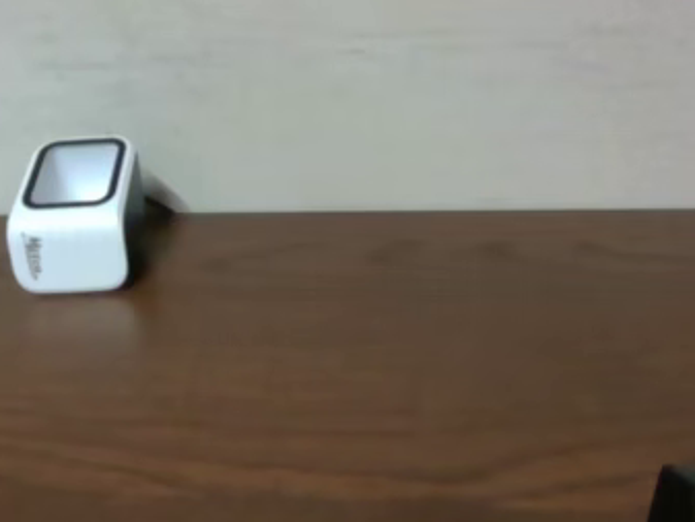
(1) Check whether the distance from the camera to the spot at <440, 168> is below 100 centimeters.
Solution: yes
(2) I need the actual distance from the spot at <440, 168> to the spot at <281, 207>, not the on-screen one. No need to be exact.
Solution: approximately 15 centimeters
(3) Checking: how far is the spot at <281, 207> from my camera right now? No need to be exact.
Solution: approximately 62 centimeters
